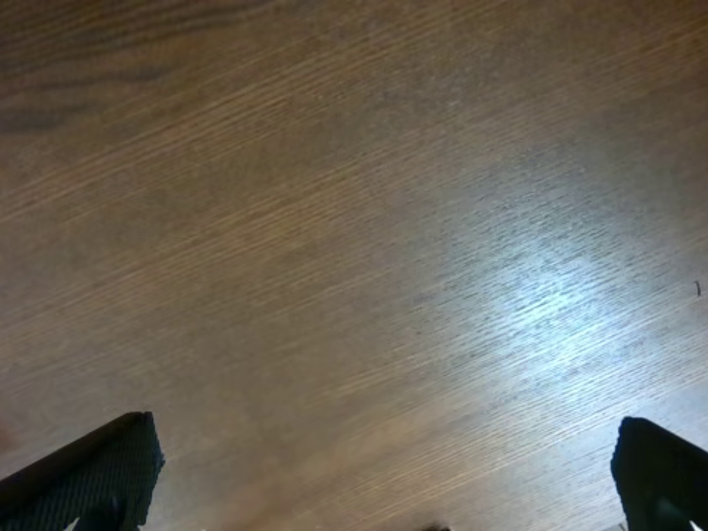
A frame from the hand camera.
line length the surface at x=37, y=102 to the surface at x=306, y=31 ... 0.124 m
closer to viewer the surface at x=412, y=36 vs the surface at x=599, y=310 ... the surface at x=412, y=36
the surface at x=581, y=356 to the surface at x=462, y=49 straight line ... 0.186 m
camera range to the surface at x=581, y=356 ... 0.277 m
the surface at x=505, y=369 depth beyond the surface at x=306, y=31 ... 0.063 m
